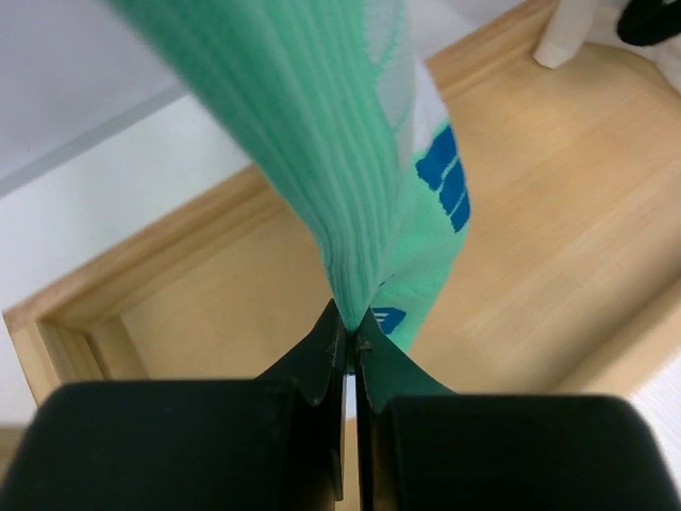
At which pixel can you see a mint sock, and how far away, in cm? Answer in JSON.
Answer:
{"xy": [319, 138], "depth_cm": 8.1}

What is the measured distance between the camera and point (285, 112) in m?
0.075

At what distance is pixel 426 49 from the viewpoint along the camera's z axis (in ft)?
1.211

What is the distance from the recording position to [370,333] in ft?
0.360

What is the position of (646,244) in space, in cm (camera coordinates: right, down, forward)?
(20.9, -0.8, 28.6)

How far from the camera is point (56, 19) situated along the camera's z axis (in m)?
0.288

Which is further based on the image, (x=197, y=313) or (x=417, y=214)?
(x=197, y=313)

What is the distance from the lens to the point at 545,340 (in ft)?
0.864

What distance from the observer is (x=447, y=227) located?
0.472 ft

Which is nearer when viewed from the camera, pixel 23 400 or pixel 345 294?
pixel 345 294

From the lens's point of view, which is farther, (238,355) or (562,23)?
(562,23)

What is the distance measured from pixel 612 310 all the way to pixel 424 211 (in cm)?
20.7

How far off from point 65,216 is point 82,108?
0.096 metres

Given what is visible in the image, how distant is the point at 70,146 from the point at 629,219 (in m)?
0.443

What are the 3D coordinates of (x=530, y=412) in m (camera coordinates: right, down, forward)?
(0.015, 0.012, 0.033)

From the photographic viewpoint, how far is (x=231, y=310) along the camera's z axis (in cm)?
27.8

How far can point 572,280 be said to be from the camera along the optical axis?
0.278m

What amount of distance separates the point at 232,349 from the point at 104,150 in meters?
0.209
